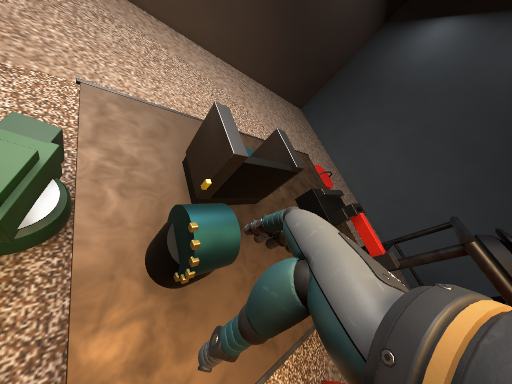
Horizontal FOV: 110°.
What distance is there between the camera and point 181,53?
1.821 meters

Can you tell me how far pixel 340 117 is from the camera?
10.465 ft

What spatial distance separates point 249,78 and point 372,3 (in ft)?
6.245

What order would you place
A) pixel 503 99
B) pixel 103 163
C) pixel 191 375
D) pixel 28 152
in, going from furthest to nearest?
1. pixel 503 99
2. pixel 28 152
3. pixel 103 163
4. pixel 191 375

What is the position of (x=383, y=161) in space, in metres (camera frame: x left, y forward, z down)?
(-1.932, 2.719, -0.462)

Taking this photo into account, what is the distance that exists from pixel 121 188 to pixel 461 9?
13.117 ft

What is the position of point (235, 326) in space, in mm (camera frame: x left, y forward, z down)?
(13, 110, 83)

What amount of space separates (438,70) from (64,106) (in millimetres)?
3764

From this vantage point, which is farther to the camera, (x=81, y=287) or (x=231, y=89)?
(x=231, y=89)

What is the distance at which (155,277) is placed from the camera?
1.180 feet

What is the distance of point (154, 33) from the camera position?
1694 millimetres

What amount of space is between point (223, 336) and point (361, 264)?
0.320 ft

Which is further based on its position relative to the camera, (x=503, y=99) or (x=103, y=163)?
(x=503, y=99)

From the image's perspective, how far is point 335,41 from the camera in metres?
2.737

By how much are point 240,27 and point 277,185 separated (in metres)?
2.536

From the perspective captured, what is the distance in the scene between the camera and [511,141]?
1910 mm

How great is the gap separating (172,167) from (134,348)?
0.421 meters

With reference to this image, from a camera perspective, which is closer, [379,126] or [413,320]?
[413,320]

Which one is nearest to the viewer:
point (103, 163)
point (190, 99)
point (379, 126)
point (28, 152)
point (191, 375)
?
point (191, 375)

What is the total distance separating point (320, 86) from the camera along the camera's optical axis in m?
3.416

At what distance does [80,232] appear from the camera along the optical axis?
34.2cm

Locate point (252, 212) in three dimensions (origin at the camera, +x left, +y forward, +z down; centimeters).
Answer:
(1.3, 66.4, 7.6)

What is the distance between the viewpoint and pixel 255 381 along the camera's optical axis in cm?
39.6
